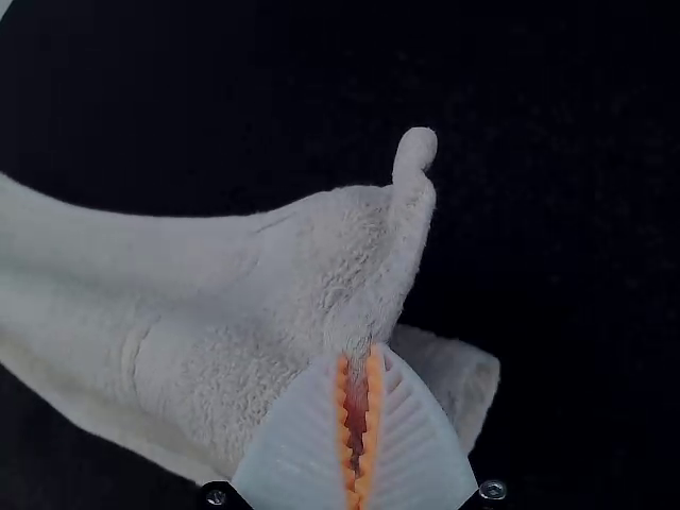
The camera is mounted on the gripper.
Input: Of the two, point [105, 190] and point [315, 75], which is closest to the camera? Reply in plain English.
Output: Point [315, 75] is closer.
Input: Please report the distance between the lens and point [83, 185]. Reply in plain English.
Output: 323 mm or so.
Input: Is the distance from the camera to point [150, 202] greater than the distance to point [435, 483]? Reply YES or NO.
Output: YES
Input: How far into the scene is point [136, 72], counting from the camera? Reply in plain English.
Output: Maybe 336 mm.
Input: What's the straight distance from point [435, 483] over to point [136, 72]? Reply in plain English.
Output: Around 329 mm.
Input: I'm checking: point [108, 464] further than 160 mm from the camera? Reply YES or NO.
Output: YES
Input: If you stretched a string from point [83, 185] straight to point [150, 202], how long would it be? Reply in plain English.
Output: Roughly 74 mm in a straight line.
